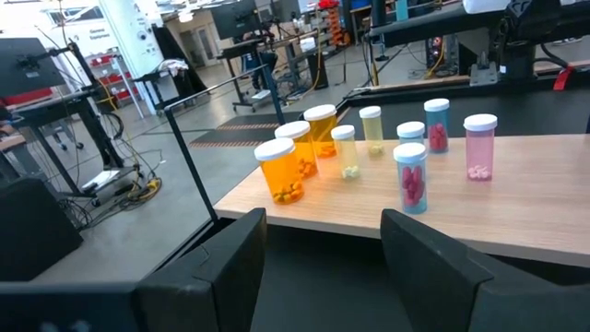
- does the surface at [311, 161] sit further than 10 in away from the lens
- Yes.
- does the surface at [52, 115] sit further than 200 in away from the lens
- No.
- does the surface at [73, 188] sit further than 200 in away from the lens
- No.
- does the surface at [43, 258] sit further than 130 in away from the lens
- No.
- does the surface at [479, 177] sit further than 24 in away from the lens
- No.
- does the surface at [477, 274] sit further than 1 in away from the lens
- Yes.
